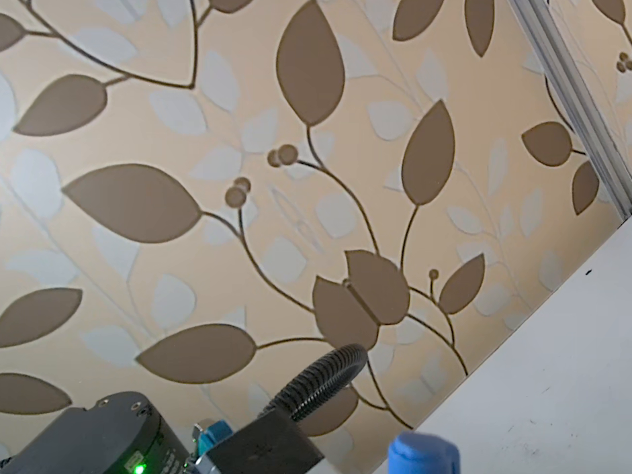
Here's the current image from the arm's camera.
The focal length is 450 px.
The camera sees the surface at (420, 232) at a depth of 70.3 cm.
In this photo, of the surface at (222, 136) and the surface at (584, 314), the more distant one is the surface at (222, 136).
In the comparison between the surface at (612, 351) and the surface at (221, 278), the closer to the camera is the surface at (612, 351).
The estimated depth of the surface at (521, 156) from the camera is 71.1 cm.
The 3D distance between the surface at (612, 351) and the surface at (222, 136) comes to 57.0 cm.
